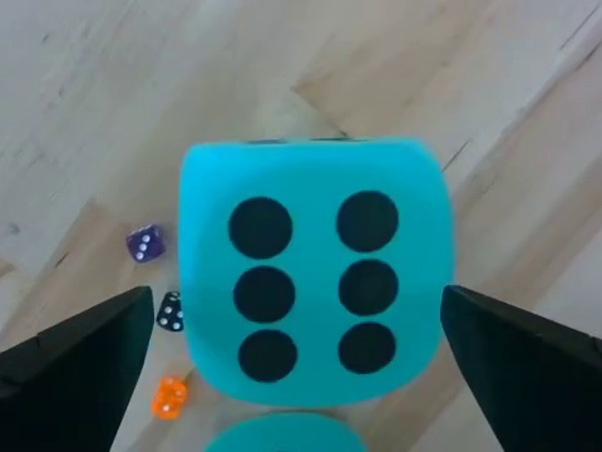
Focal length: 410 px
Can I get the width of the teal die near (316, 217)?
approx. 0.076 m
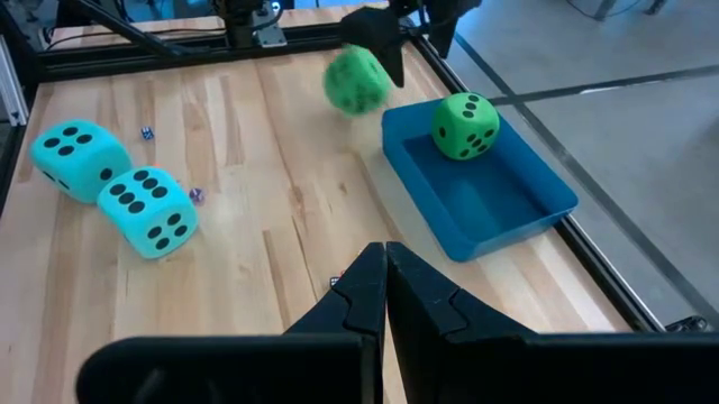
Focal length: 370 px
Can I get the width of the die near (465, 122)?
approx. 0.101 m
